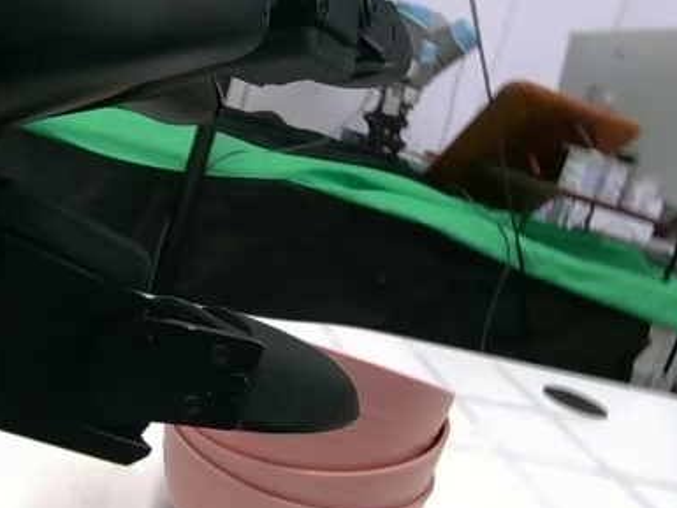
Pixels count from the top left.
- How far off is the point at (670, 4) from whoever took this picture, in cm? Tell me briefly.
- Approximately 235.3 cm.
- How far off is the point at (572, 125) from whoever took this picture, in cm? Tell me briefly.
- Approximately 119.7 cm.
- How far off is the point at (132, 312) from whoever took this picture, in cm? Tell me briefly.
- Approximately 10.3 cm.
